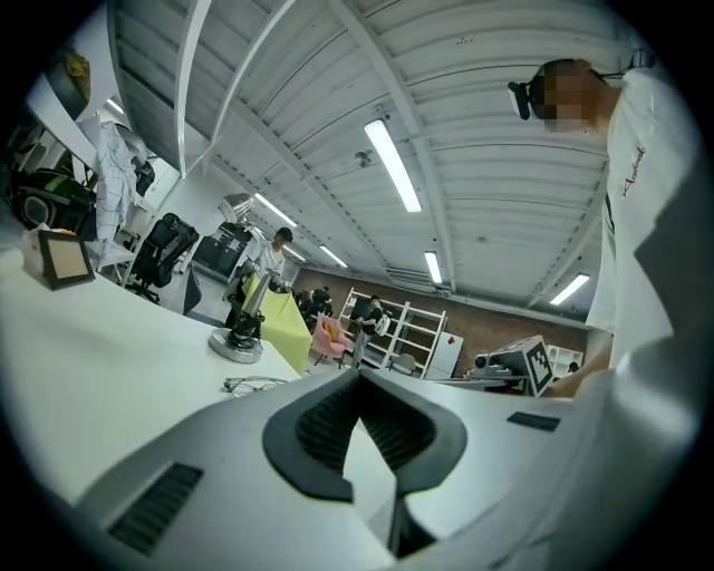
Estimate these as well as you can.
Input: What distance is point 500,325 from the camera at (feet)?
Output: 11.3 feet
Input: Depth of point 225,157 from the viewer (feet)?
Output: 8.8 feet
Input: I'm trying to figure out how much farther back point 343,158 is than point 464,386. Any idea (feet)?
Output: 6.3 feet
Input: Which lies at a shorter distance from the camera: point 320,318 or point 290,248?
Output: point 320,318
Input: What's the z-distance of point 392,225 from the camera (feet)?
Output: 10.3 feet
